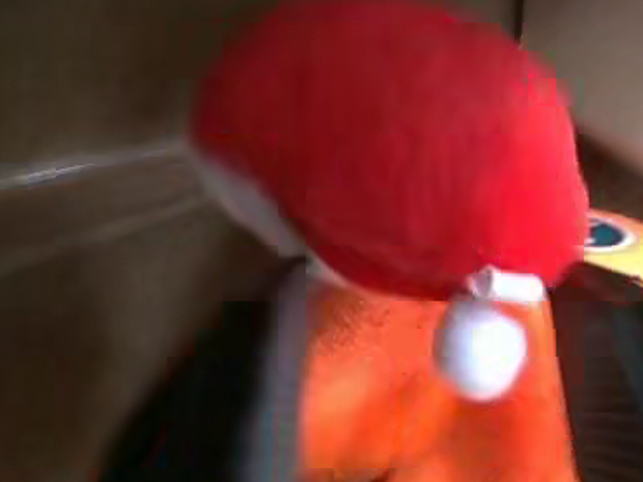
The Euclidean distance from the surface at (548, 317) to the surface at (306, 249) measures 4 cm.
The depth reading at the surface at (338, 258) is 10 cm.
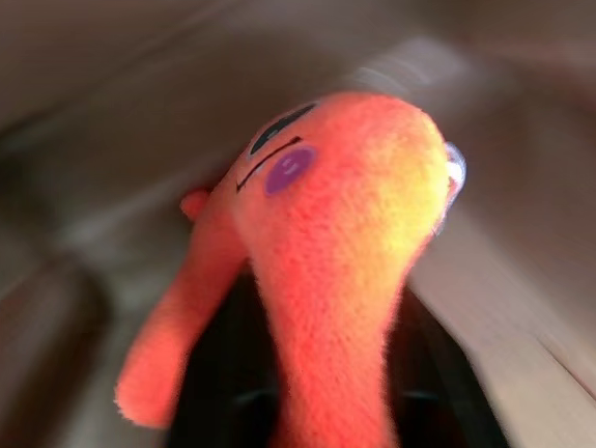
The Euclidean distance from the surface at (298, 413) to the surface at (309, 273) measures 2 cm.
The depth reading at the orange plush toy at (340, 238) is 6 cm.
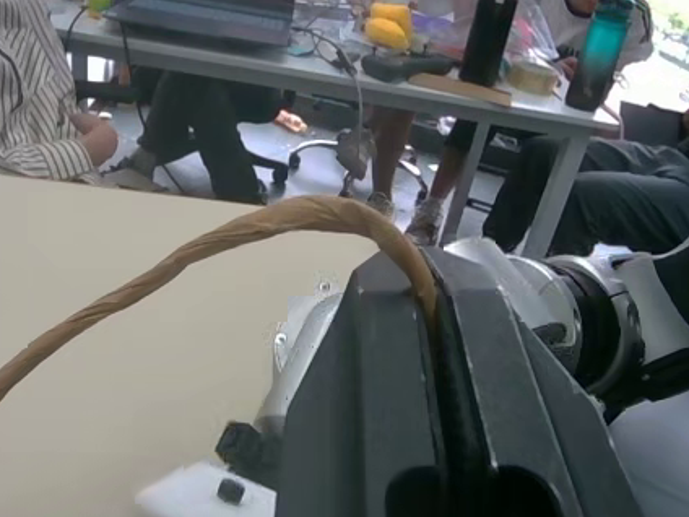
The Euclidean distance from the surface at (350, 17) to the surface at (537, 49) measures 43 cm.
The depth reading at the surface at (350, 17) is 146 cm.
